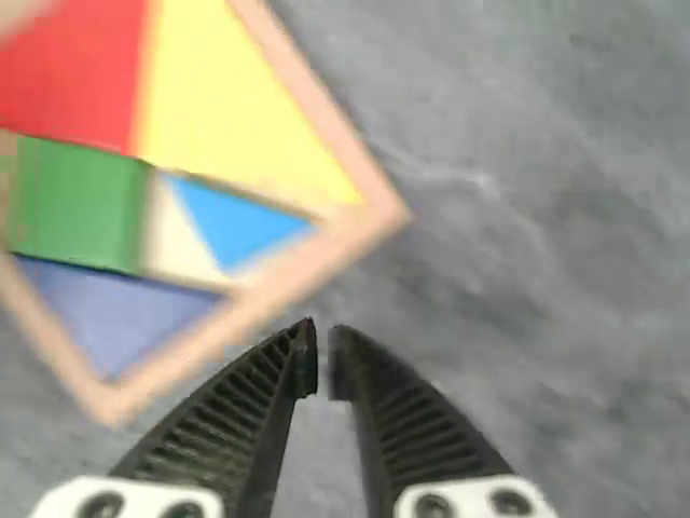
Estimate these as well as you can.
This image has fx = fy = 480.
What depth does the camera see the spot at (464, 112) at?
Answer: 16.4 cm
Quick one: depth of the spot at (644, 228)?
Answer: 16.6 cm
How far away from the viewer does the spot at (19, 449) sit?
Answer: 17.0 cm
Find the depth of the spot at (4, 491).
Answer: 17.1 cm
